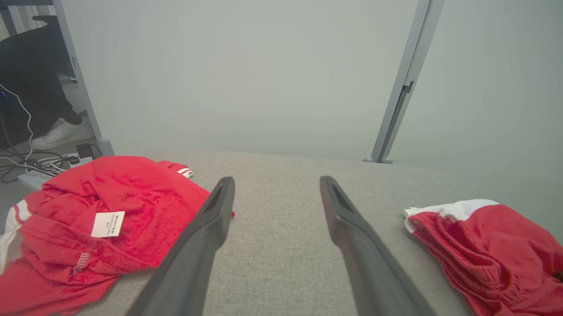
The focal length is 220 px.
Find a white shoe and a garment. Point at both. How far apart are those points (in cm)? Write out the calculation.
White shoe: at (65, 133), depth ≈ 122.9 cm
Garment: at (71, 264), depth ≈ 18.4 cm
Gap across the image ≈ 113.5 cm
Depth gap = 122.9 - 18.4 = 104.5 cm
Straight-line distance = sqrt(gap across the image^2 + depth gap^2) = sqrt(113.5^2 + 104.5^2) = 154.3 cm
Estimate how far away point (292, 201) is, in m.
0.317
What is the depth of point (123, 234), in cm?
21.7
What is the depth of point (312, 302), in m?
0.197
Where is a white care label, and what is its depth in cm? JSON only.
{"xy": [108, 220], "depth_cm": 21.1}
